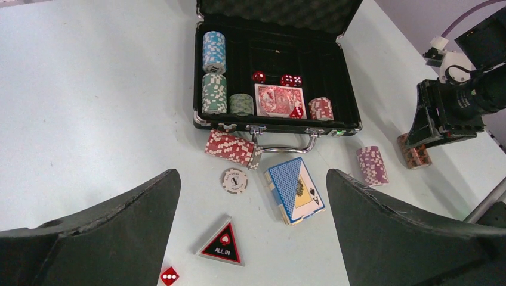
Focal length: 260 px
Prompt: For alignment with the briefcase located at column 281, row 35, is a left correction of the hand required?
Response: no

Prompt: To center the gripper on the black triangle located at column 222, row 250, go left or right?
Response: left

Prompt: Tool tip moves 0.07 m along its heading. Still short of the black triangle located at column 222, row 250 afterwards?
Response: no

Prompt: To grab the red die located at column 259, row 75, do I steer left or right?
Response: right

Prompt: how far ahead along the gripper direction is the red die located at column 259, row 75
I need it in m. Just the number.
Response: 0.301

Prompt: If we only count the gripper's forward direction, how far is the briefcase from the fingertips (m)? Just the number.
Response: 0.392

